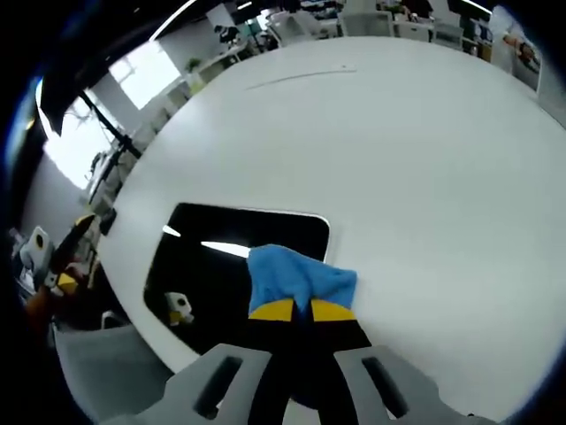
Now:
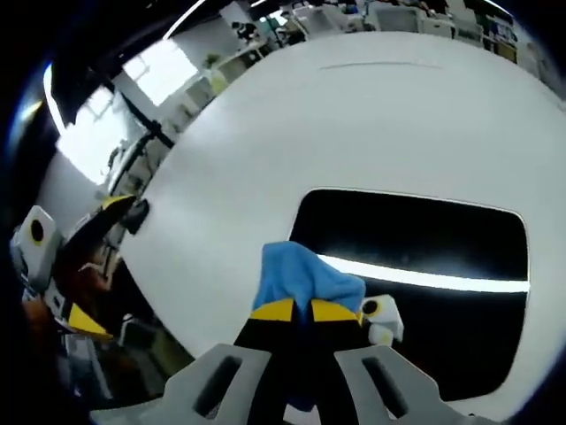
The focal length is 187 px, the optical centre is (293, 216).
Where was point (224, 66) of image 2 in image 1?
[204, 70]
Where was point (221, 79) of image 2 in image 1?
[199, 83]
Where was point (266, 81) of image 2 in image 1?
[206, 103]
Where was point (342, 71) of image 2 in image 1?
[254, 92]
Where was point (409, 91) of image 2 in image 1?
[286, 107]
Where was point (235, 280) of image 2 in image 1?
[143, 260]
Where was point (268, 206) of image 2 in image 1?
[163, 215]
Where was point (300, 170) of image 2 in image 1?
[182, 190]
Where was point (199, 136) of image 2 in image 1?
[152, 155]
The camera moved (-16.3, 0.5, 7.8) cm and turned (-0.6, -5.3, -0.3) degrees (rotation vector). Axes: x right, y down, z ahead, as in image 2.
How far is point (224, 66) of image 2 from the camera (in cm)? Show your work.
Same point in image 1: (204, 70)
Lens distortion: too large to triangulate
Depth by eye ~ 251.9 cm
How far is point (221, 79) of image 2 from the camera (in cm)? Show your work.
Same point in image 1: (199, 83)
Lens distortion: too large to triangulate
Depth by eye ~ 262.3 cm
